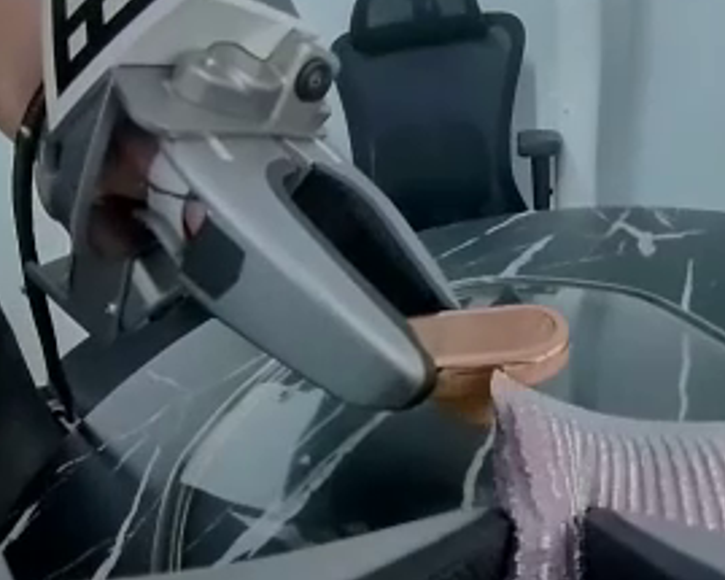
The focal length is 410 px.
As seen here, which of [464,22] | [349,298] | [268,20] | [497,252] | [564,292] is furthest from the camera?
[464,22]

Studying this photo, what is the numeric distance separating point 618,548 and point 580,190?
82.0 cm

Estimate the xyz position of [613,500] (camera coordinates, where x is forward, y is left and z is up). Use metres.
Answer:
(0.091, -0.066, -0.062)

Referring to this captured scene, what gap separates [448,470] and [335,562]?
0.110 m

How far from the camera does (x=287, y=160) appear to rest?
155mm

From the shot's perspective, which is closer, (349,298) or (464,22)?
(349,298)

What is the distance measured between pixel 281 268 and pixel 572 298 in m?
0.215

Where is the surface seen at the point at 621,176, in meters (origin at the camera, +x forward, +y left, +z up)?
(0.813, -0.591, 0.289)

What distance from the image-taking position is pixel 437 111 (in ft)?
3.339

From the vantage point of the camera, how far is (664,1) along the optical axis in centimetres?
54.9

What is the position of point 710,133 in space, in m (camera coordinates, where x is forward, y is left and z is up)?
(0.498, -0.567, 0.295)

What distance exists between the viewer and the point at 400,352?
0.115m

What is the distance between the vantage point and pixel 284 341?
0.391 feet

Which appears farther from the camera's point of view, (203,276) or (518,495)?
(203,276)

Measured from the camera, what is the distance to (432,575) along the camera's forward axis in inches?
2.66

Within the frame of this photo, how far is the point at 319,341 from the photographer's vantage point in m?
0.116

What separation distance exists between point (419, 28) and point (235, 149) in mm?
1016

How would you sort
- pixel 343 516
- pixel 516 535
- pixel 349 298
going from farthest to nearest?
pixel 343 516 > pixel 349 298 > pixel 516 535

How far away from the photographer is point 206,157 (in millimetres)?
122

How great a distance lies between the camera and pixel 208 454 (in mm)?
231

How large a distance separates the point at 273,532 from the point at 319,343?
11.0 cm

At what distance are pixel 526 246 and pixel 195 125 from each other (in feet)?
0.992
